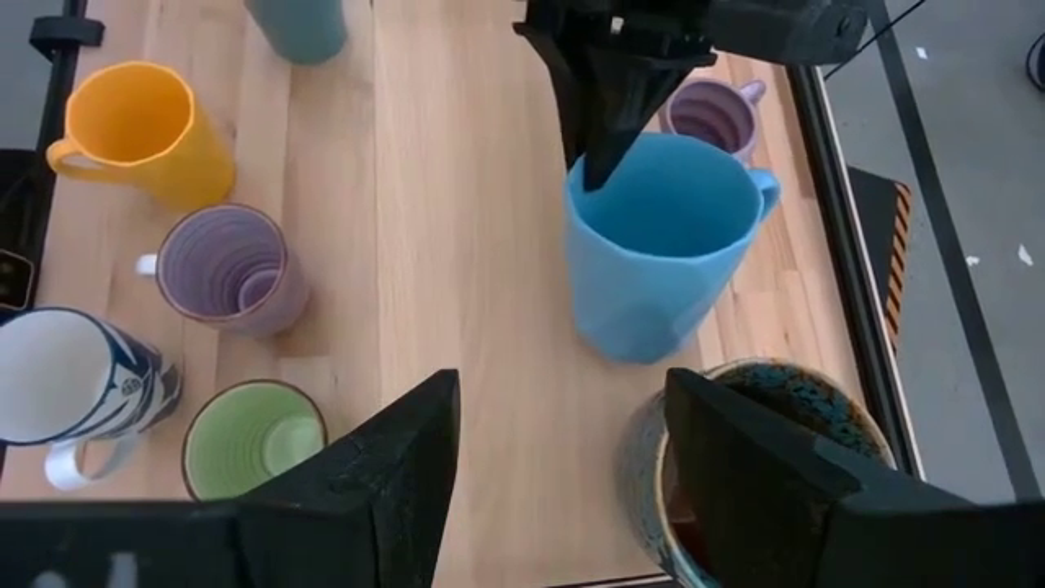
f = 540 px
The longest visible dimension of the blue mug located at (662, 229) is 0.119 meters.
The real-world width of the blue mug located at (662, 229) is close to 0.084 meters.
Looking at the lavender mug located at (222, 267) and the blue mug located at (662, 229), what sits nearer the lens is the blue mug.
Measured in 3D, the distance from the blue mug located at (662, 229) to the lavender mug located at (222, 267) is 0.331 meters.
